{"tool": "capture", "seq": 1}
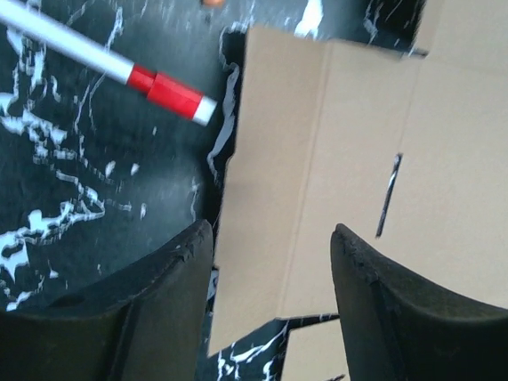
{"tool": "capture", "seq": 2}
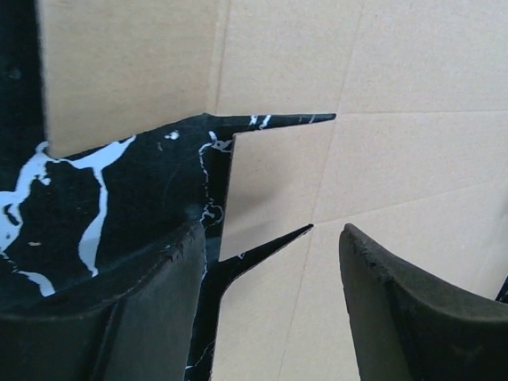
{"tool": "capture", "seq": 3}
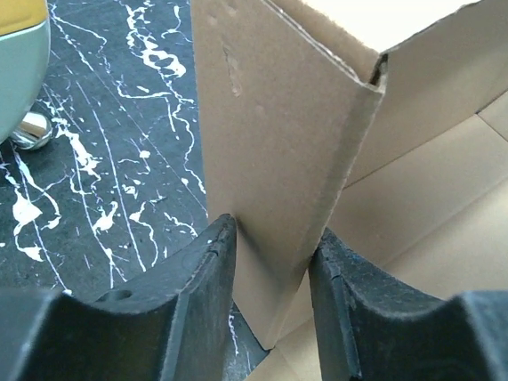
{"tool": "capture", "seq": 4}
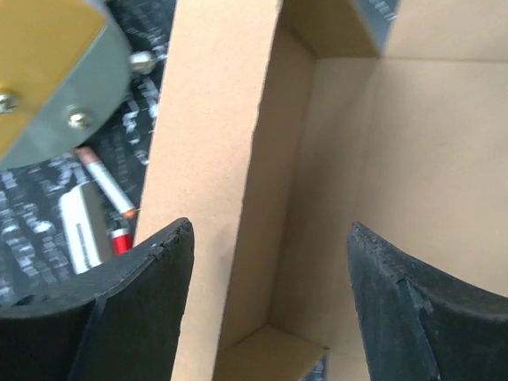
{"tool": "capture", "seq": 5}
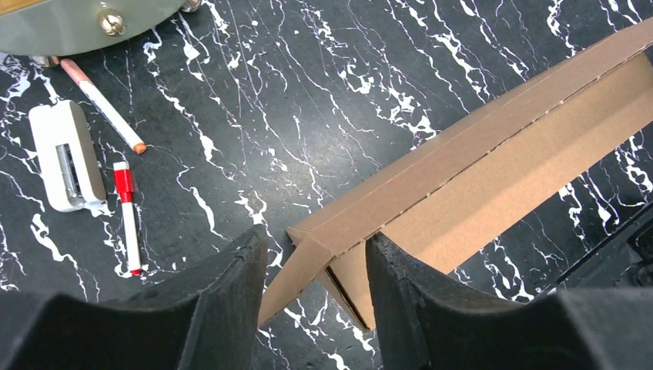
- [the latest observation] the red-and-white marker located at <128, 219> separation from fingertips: 25.8 cm
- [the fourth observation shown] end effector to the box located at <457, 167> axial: 11.1 cm
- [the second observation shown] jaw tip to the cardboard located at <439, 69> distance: 12.4 cm
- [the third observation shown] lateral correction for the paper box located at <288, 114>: 0.5 cm right
